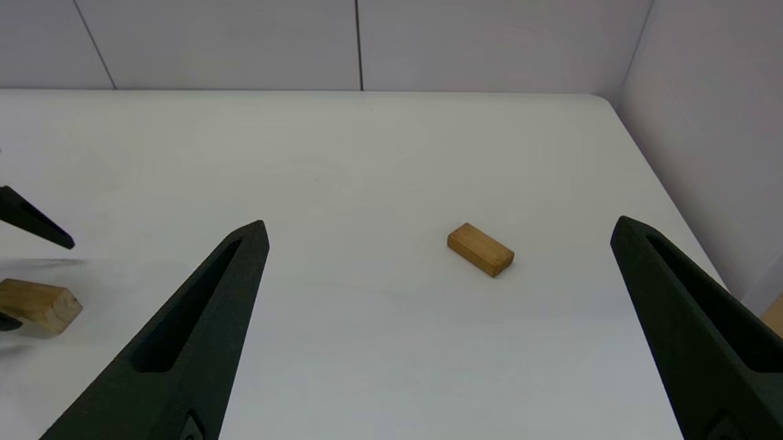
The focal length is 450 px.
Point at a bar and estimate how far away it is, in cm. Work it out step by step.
Location: (481, 250)
Edges: (452, 231), (507, 267)
Size in the image = √((507 − 452)² + (267 − 231)²) = 66 px
True size ≈ 6.1 cm
Depth = focal length × true size ÷ size in the image = 450 × 6.1 ÷ 66 = 41.6 cm
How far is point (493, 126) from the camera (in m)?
0.598
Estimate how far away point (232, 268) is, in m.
0.100
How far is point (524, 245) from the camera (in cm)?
41.9
